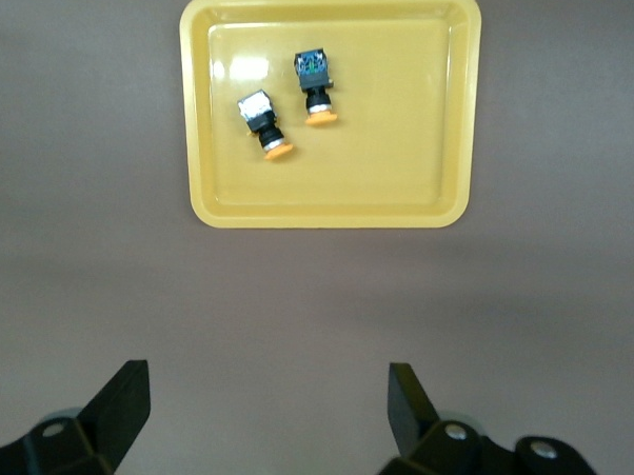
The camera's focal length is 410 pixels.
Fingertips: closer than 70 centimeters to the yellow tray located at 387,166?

yes

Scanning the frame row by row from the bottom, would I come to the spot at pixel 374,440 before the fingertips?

yes

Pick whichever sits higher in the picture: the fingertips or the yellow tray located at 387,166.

the yellow tray located at 387,166

